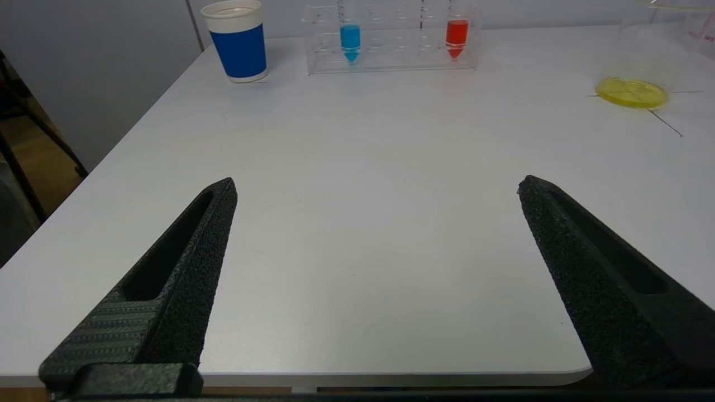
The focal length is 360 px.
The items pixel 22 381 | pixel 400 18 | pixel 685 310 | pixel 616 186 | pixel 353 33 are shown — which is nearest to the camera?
pixel 685 310

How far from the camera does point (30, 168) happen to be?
170.7cm

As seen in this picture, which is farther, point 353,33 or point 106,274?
point 353,33

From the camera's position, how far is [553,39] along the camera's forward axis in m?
0.582

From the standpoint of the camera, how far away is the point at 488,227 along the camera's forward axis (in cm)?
28.3

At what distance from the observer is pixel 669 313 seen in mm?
69

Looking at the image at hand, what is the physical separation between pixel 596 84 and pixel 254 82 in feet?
1.486

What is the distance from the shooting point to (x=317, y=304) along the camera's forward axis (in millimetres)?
240

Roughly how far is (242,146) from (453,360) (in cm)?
29.4

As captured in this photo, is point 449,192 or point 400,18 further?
point 400,18

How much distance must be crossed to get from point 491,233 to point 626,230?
0.333 feet

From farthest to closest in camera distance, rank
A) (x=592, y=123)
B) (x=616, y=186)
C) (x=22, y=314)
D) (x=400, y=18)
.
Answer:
(x=400, y=18), (x=592, y=123), (x=616, y=186), (x=22, y=314)

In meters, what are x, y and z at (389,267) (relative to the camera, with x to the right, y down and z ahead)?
(0.026, 0.050, 0.259)

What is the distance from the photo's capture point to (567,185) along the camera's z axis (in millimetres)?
314

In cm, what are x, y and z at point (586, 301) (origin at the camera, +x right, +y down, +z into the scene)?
(5.6, 2.5, 8.6)

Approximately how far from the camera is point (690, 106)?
40.1cm

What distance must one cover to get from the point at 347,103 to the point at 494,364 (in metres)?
0.335

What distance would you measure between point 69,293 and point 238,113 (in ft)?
0.857

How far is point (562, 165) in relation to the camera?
0.335 meters

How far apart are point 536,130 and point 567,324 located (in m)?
0.229

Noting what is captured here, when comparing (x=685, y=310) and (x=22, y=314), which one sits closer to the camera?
(x=685, y=310)

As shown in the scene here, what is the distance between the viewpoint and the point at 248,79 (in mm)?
503

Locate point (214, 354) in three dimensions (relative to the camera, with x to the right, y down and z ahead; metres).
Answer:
(-0.084, 0.095, 0.217)
